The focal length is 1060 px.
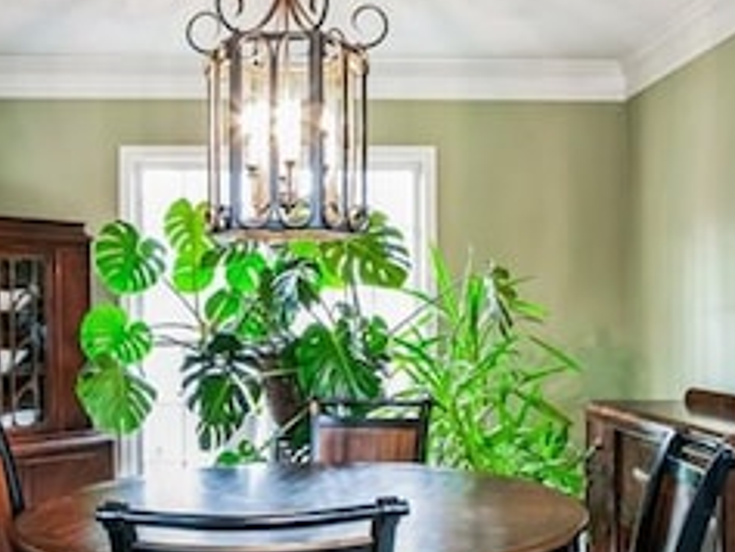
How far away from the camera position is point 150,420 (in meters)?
5.24

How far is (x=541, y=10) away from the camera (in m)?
4.23

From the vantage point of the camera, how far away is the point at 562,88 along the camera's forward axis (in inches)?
205

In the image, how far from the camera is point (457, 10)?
4.23 meters

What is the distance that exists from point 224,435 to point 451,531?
8.17 ft

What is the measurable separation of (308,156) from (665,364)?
2849 mm

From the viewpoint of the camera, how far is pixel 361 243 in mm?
4312

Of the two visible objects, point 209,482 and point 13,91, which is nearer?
point 209,482

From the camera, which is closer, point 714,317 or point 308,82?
point 308,82

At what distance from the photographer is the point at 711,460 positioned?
211cm

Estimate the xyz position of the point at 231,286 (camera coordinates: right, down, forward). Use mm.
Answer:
(-585, 50, 4553)

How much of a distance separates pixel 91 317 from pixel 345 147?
234 cm

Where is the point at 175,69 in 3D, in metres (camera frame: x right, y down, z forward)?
(-0.90, -0.96, 5.02)

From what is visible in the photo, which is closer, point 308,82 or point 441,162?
point 308,82

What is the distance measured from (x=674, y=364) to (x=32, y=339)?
9.16 ft

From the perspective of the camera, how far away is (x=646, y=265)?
16.4ft

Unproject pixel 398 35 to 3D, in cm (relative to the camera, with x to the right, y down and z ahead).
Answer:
(14, -104, 465)

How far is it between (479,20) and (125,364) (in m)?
2.07

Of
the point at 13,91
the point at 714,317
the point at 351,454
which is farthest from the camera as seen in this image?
the point at 13,91

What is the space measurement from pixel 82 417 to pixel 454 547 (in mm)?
2901

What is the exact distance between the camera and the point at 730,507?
3031mm

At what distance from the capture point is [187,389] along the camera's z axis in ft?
16.0

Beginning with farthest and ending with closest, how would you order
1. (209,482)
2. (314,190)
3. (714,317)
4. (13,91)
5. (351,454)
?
1. (13,91)
2. (714,317)
3. (351,454)
4. (209,482)
5. (314,190)
